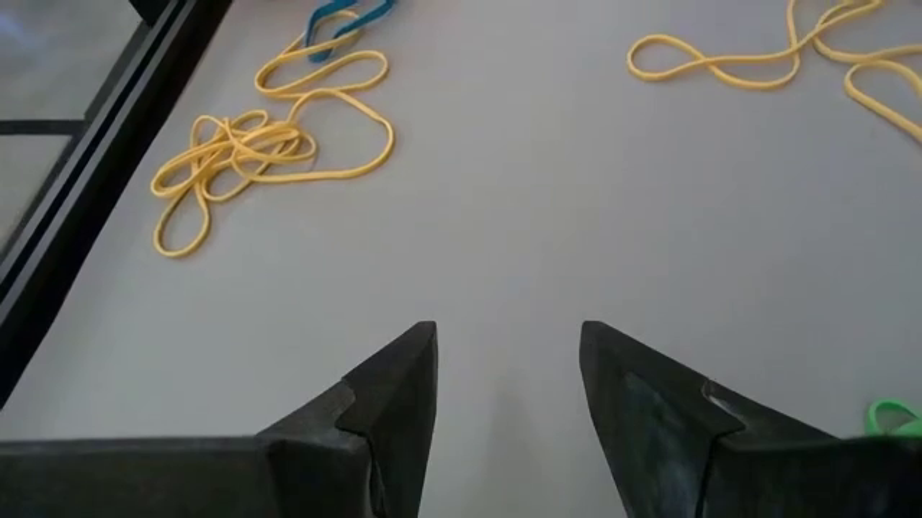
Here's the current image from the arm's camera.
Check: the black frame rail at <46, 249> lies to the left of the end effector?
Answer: yes
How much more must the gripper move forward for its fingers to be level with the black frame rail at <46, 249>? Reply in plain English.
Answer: The approach-axis offset between the TCP and the black frame rail at <46, 249> is 11 centimeters.
